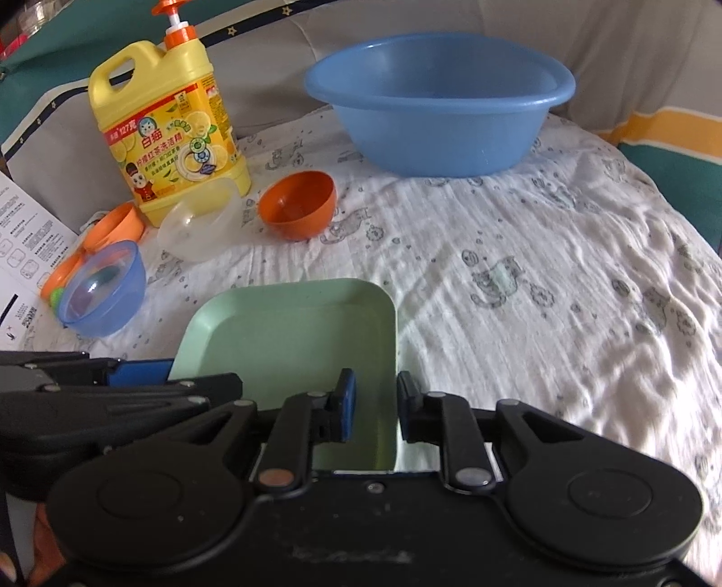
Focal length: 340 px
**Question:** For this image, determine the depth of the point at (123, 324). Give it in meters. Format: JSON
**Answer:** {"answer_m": 0.233}

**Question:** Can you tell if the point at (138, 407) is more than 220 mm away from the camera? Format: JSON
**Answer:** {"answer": false}

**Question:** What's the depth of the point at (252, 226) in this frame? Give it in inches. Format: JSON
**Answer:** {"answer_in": 11.7}

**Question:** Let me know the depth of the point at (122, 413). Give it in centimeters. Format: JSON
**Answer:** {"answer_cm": 8.3}

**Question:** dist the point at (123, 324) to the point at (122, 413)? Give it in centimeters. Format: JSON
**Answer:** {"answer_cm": 20.2}

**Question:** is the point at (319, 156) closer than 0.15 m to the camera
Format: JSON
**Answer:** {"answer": false}

